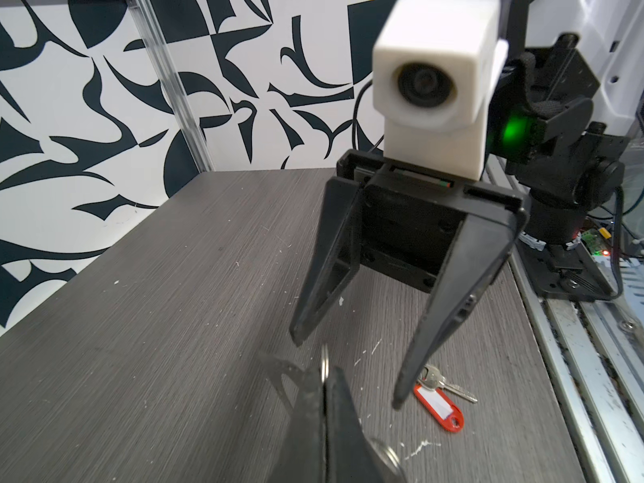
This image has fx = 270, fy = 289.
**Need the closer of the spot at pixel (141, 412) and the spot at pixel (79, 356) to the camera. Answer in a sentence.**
The spot at pixel (141, 412) is nearer.

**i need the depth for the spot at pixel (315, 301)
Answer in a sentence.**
It's about 5.3 inches away.

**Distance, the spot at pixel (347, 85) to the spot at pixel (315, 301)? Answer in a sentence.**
I'd say 23.9 inches.

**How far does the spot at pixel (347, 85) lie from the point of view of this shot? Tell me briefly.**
Estimated at 24.2 inches.

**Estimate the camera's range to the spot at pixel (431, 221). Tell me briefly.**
Depth: 5.1 inches.

